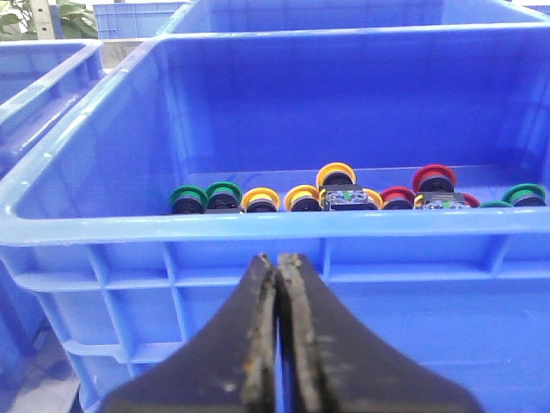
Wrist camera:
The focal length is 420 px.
nearer to lens (the spot at x=522, y=33 / the spot at x=280, y=360): spot at x=280, y=360
the blue box at pixel x=258, y=225 camera distance (millimeters): 169
deeper object, the spot at x=491, y=353 vs the spot at x=139, y=155: spot at x=139, y=155
depth at the spot at x=486, y=27 (millimeters): 427
distance camera to the spot at x=434, y=91 (millimeters): 459
